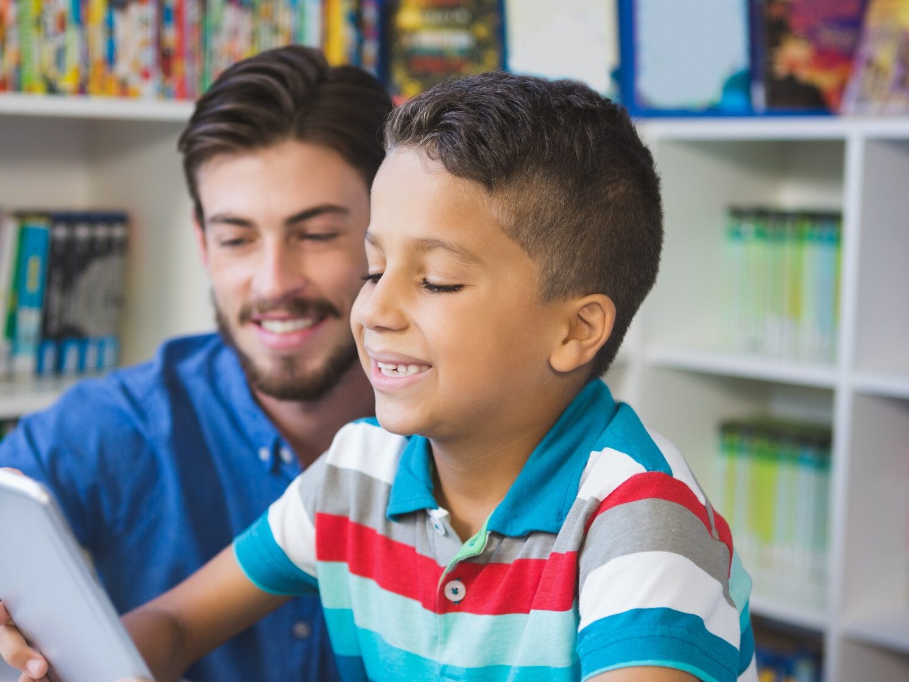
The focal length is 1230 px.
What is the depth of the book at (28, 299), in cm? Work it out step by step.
Edges: (36, 219), (23, 378)
Physical size ≈ 27.8 cm
Size in pixels = sqrt((36 - 23)^2 + (378 - 219)^2) = 160 px
Depth = focal length * physical size / size in pixels = 1230 * 27.8 / 160 = 213.7 cm
